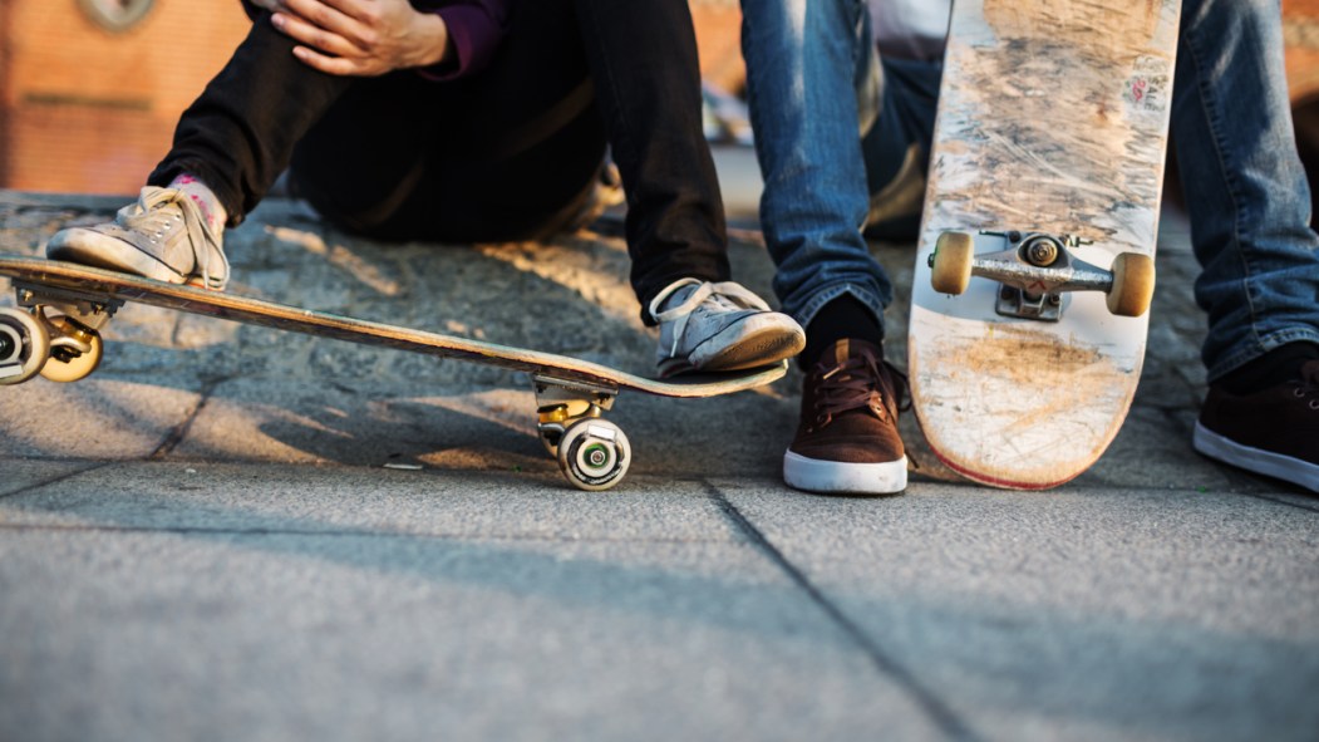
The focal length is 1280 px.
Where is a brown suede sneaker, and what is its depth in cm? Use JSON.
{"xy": [849, 426], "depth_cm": 120.4}
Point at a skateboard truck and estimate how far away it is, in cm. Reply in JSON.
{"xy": [1039, 273], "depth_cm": 122.6}
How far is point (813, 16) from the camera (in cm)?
136.1
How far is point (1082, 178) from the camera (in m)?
1.345
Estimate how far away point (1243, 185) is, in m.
1.380
